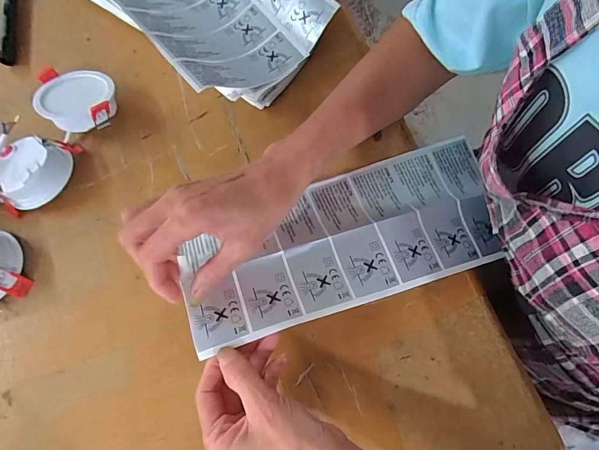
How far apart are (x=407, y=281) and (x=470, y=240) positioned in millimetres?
78

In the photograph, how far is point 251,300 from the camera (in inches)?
11.47

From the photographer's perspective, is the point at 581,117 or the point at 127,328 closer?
the point at 581,117

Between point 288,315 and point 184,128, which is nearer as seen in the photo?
point 288,315

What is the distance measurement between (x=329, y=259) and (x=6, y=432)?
1.015ft

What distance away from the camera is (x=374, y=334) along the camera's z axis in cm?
31.7

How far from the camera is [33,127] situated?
1.392 feet

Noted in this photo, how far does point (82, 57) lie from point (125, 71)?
0.059 meters

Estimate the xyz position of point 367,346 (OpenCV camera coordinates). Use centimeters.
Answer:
(6.0, 10.7, 31.4)

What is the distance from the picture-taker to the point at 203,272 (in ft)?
0.892

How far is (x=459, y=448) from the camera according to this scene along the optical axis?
11.14 inches

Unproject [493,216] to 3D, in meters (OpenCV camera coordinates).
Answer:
(0.169, -0.006, 0.315)

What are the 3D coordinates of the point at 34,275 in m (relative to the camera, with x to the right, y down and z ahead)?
(-0.247, 0.050, 0.360)

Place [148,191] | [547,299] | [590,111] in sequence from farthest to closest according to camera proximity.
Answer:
[148,191] > [547,299] > [590,111]

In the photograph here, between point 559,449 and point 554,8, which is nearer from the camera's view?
point 554,8

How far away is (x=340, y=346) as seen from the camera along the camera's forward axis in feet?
1.035

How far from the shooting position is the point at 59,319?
13.60 inches

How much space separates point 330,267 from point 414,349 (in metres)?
0.102

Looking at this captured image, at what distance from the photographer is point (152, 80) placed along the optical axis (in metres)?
0.420

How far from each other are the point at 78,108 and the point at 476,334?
0.420m

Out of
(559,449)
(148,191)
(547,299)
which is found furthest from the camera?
(148,191)

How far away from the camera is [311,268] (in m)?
0.307

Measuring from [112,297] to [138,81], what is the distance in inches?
9.08
